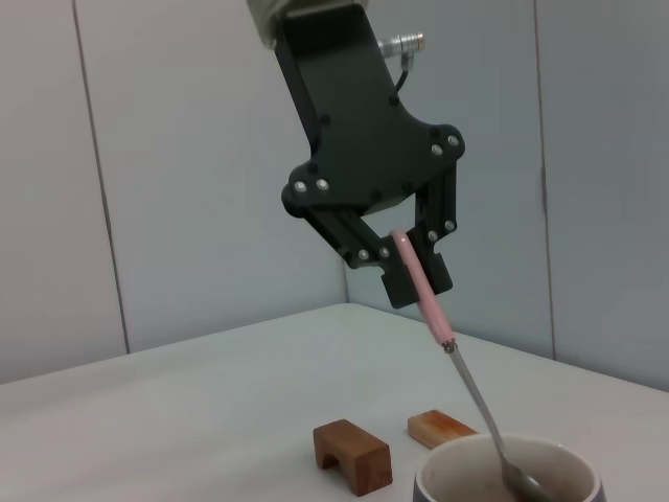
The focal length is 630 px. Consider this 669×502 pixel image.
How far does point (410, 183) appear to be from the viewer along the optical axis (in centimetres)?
28.5

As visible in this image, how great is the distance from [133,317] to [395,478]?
50.3 cm

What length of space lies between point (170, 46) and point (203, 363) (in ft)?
1.35

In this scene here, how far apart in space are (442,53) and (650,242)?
315 millimetres

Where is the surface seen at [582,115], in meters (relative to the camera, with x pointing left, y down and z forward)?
(-0.222, -0.126, 0.587)

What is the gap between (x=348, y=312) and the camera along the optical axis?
93.6cm

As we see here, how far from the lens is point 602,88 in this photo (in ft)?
1.85

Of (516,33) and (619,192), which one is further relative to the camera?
(516,33)

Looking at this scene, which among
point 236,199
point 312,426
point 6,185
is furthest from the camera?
point 236,199

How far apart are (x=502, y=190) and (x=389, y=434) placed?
0.994 ft

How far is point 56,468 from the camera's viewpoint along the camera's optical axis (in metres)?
0.52

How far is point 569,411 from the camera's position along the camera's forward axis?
0.54 meters

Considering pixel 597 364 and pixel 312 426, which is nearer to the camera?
pixel 312 426

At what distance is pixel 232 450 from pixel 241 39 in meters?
0.58

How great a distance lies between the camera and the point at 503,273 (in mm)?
709

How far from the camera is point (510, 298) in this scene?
0.71 m

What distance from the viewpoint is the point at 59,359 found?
0.80m

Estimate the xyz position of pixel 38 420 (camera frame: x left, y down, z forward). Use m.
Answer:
(0.297, 0.165, 0.625)

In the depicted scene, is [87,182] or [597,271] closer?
[597,271]

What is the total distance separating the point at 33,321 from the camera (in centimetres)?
78.1

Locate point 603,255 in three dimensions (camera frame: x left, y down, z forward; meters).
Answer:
(-0.245, 0.003, 0.597)

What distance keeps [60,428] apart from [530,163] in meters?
0.53

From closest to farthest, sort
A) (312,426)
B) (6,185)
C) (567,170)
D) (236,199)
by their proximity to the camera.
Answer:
(312,426) < (567,170) < (6,185) < (236,199)
